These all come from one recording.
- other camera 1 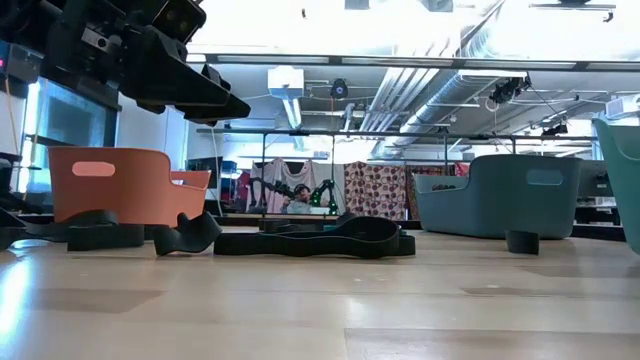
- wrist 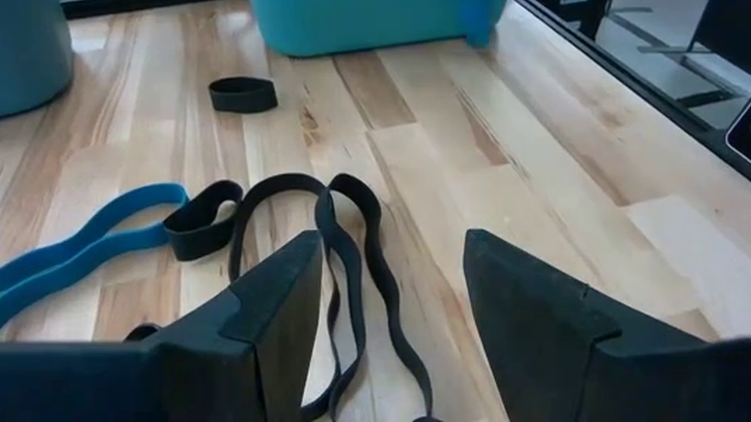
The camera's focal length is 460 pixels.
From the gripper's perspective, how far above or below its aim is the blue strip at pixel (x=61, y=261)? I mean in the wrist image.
0.081 m down.

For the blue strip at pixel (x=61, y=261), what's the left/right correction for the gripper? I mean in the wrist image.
0.182 m to the left.

